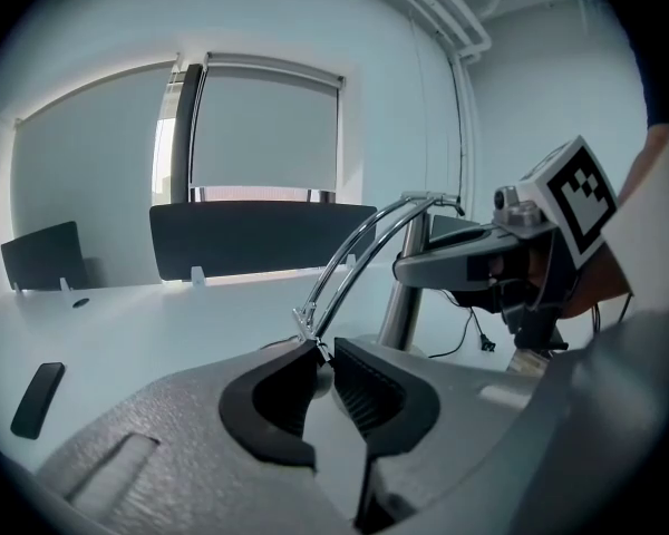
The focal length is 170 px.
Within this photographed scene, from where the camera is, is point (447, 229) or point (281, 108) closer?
point (281, 108)

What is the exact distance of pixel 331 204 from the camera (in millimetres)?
579

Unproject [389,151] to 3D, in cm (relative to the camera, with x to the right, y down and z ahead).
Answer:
(28.4, -58.8, 72.3)

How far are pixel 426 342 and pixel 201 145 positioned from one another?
1.02 metres

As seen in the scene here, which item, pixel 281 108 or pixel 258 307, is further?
pixel 281 108

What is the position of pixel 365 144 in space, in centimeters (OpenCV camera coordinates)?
(14.3, -56.0, 65.3)

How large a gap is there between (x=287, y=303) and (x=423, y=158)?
109.4 cm

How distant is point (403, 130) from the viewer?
28.60 inches

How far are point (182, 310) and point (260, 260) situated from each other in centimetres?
27.7

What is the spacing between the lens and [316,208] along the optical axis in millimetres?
559

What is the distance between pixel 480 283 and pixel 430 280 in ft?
0.12

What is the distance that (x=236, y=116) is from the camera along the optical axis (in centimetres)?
51.8

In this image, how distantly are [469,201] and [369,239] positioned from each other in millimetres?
1115

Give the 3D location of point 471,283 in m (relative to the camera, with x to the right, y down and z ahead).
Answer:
(0.098, 0.012, 0.102)

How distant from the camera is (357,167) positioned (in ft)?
2.30

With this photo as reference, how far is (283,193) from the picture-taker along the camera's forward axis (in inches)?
36.86

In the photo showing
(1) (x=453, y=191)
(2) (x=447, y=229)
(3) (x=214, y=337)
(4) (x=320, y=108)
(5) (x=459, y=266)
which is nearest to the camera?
(5) (x=459, y=266)

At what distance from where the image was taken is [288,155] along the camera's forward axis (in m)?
0.69

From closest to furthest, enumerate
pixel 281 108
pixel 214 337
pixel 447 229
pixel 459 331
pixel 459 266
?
pixel 459 266
pixel 214 337
pixel 459 331
pixel 281 108
pixel 447 229

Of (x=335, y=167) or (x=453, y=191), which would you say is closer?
(x=335, y=167)

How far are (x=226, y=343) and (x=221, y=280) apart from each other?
0.32 metres

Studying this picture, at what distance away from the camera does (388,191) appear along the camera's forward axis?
78.4cm

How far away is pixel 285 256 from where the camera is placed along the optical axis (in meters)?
0.57
